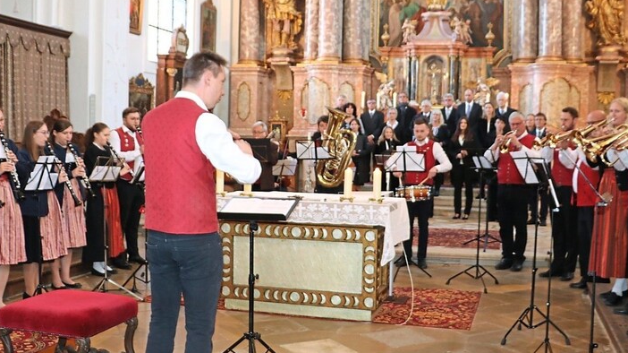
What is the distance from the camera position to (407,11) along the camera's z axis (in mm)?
18409

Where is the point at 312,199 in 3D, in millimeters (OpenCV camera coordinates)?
(-12, 204, 6690)

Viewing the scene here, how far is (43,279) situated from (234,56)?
463 inches

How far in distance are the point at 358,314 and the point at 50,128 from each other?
4.71 meters

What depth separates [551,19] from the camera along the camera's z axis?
54.3 feet

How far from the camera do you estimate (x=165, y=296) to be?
3801 mm

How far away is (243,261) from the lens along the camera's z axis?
22.4 feet

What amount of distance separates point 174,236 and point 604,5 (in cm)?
1547

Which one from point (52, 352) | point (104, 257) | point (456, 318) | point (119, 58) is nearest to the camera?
point (52, 352)

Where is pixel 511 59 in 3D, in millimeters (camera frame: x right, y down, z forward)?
(4712, -2788, 17869)

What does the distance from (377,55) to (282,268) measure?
12.4 m

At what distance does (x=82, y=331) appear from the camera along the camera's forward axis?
410cm

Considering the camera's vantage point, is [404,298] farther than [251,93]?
No

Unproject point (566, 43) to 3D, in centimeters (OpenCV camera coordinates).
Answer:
(567, -298, 1677)

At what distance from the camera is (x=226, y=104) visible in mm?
18715

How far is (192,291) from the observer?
373 cm

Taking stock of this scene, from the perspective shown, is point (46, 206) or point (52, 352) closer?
point (52, 352)

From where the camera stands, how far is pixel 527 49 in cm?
1717

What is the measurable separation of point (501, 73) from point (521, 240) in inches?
380

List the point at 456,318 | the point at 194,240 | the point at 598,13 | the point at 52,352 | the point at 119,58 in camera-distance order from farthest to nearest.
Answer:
the point at 598,13 > the point at 119,58 > the point at 456,318 > the point at 52,352 > the point at 194,240

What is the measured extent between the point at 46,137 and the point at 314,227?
264cm

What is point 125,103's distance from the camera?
12.7 metres

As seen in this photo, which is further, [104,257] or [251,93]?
[251,93]
